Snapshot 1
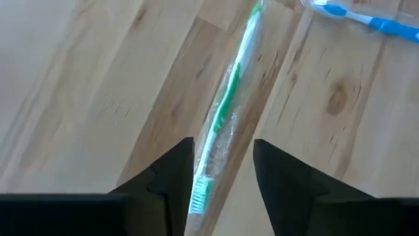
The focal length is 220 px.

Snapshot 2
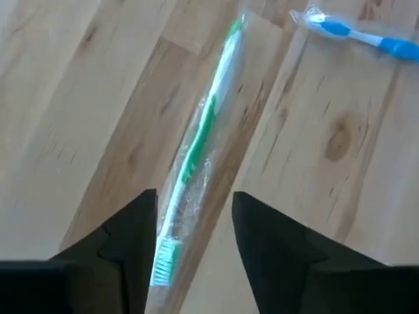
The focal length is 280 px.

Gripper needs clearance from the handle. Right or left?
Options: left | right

left

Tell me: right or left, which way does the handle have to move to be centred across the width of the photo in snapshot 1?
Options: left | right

left

